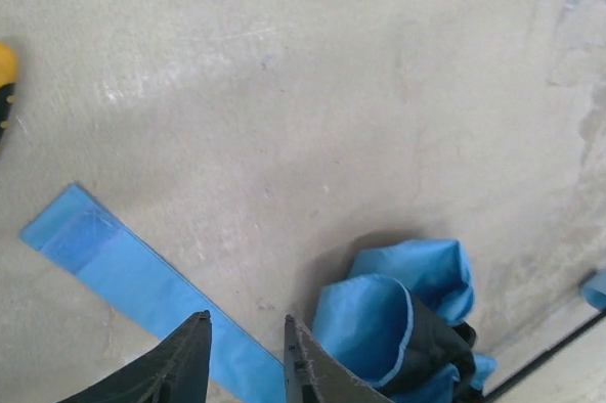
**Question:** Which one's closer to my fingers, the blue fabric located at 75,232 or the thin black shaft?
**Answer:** Of the blue fabric located at 75,232 and the thin black shaft, the fingers are closer to the blue fabric.

